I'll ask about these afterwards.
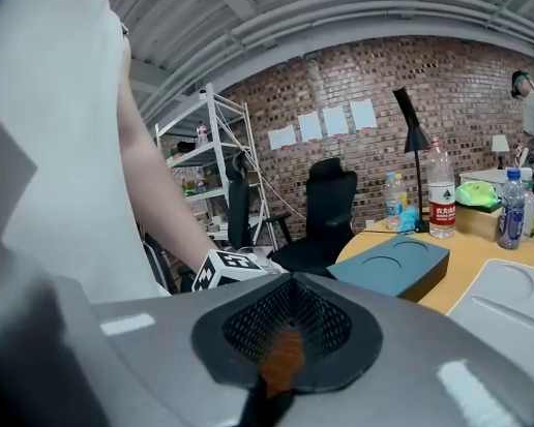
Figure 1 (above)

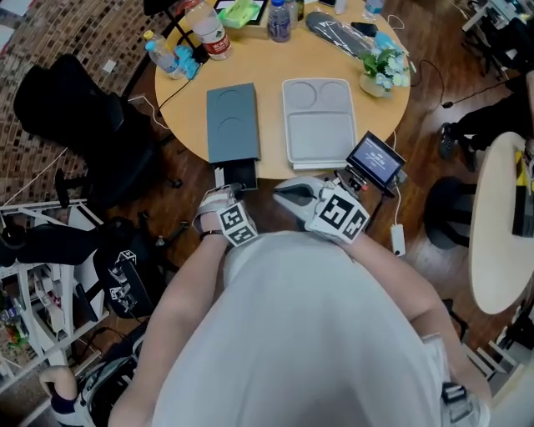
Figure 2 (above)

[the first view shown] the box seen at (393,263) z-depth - 0.26 metres
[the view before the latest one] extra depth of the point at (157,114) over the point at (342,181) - 1.09 metres
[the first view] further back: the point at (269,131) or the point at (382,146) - The point at (269,131)
